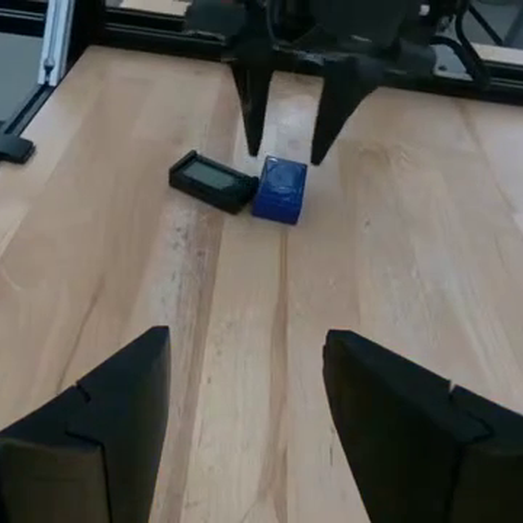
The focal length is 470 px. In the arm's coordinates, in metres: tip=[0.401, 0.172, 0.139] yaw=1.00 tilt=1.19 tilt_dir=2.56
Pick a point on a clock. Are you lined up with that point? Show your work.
Clock: pixel (212, 177)
Where the gripper would land if it went straight down: below the picture
Error right in the picture ≈ 0.003 m
Error up in the picture ≈ 0.245 m
Picture right, in the arm's axes = (cos(yaw), sin(yaw)) = (cos(1.00), sin(1.00)) = (0.540, 0.841)
Picture up, in the arm's axes = (-sin(yaw), cos(yaw)) = (-0.841, 0.540)
Move = error right × picture right + error up × picture up = 0.003 × (0.540, 0.841) + 0.245 × (-0.841, 0.540) = (-0.204, 0.135) m
New position = tip + move = (0.401, 0.172) + (-0.204, 0.135) = (0.197, 0.307) m
Length of the move = √((-0.204)² + 0.135²) = 0.245 m
Lined up (within 0.02 m)? 0.245 ≥ 0.02, so no
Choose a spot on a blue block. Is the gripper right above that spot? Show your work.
Blue block: pixel (281, 189)
Where the gripper would land if it went straight down: below the picture
Error right in the picture ≈ 0.053 m
Error up in the picture ≈ 0.229 m
Picture right, in the arm's axes = (cos(yaw), sin(yaw)) = (cos(1.00), sin(1.00)) = (0.540, 0.841)
Picture up, in the arm's axes = (-sin(yaw), cos(yaw)) = (-0.841, 0.540)
Move = error right × picture right + error up × picture up = 0.053 × (0.540, 0.841) + 0.229 × (-0.841, 0.540) = (-0.164, 0.168) m
New position = tip + move = (0.401, 0.172) + (-0.164, 0.168) = (0.237, 0.340) m
Length of the move = √((-0.164)² + 0.168²) = 0.235 m
Lined up (within 0.02 m)? 0.235 ≥ 0.02, so no
